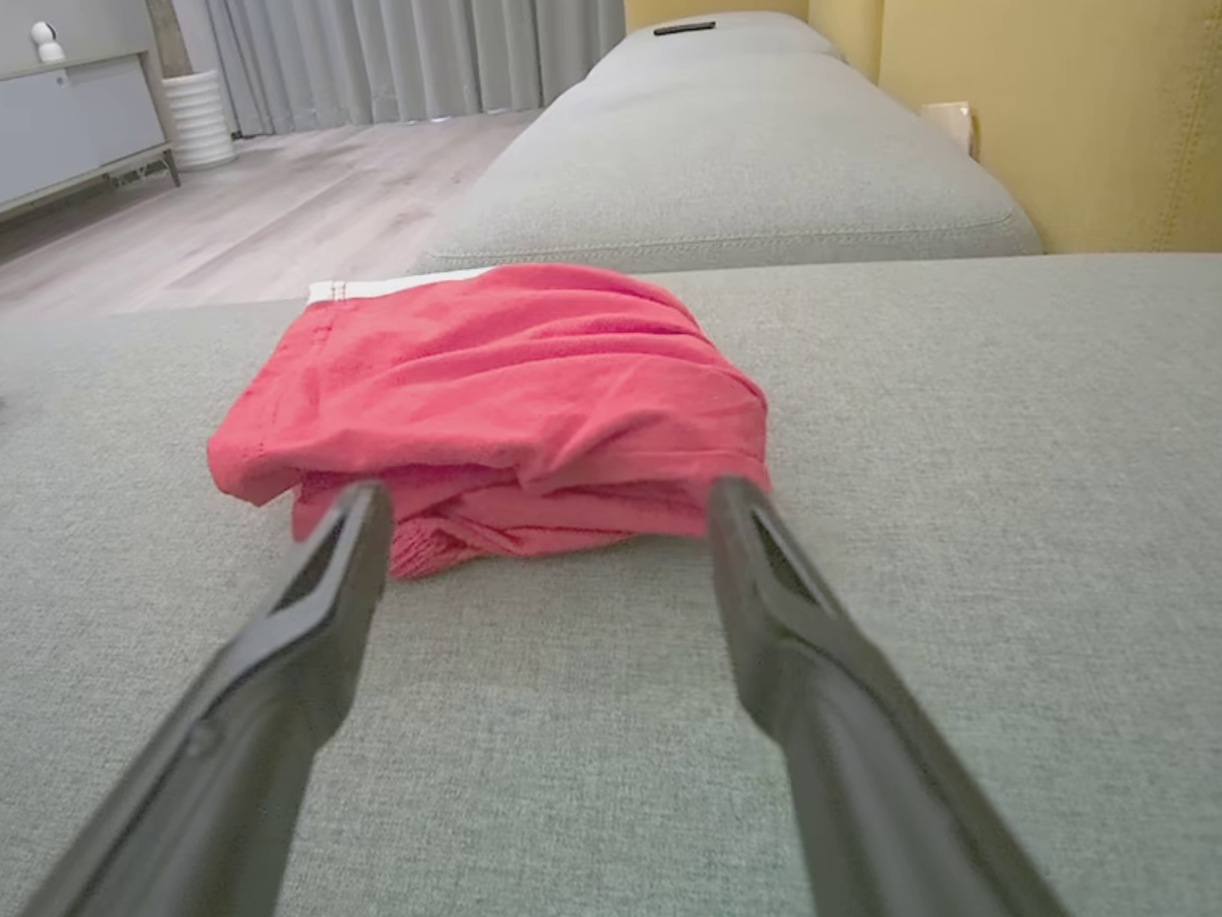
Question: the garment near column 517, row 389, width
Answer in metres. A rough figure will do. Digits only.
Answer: 0.16

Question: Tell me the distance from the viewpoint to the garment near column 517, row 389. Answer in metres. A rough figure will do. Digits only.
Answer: 0.23

